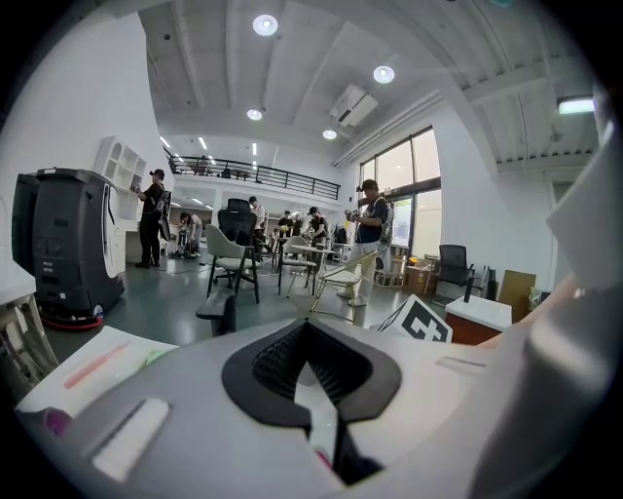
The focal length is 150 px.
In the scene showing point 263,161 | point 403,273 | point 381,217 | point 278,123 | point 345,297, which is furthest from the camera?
point 263,161

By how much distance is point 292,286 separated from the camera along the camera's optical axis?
2.252m

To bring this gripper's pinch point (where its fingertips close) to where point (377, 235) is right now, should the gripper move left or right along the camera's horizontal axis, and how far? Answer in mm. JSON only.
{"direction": "right", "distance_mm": 853}

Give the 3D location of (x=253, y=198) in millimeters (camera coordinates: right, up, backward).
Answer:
(-1246, 1133, -3287)

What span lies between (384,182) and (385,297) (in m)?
4.144

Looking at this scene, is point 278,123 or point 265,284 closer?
point 265,284

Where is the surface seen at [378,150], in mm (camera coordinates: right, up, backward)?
(2738, 3631, -4676)

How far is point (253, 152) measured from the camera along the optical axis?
18.932ft

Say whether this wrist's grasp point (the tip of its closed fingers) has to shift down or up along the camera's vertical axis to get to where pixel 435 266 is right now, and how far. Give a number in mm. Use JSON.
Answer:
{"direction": "down", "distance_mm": 354}

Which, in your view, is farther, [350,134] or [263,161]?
[263,161]

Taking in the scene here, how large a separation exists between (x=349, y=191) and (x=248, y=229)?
5372mm

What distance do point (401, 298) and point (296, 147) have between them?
647.6 centimetres

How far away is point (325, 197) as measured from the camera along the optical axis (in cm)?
634.2

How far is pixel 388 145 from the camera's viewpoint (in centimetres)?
422.8

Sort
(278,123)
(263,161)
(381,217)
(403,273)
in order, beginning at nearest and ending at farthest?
(381,217) → (403,273) → (278,123) → (263,161)

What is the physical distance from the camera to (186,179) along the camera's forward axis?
14.248ft

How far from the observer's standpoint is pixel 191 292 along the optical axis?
137.3cm

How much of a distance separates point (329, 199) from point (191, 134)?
6.714 m

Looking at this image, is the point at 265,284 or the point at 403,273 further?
the point at 403,273

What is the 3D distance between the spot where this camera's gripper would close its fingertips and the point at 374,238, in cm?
178.2

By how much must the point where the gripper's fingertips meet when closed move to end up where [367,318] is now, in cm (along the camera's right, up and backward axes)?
(68.5, -76.3, -137.9)

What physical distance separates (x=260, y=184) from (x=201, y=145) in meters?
3.781

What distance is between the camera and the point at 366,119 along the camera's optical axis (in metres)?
4.129

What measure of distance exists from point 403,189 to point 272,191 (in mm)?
4633

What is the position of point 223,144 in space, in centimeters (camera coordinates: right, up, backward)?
(-367.9, 451.6, -526.3)

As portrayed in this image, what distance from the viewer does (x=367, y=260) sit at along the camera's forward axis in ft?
3.718

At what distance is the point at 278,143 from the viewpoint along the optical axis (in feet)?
17.628
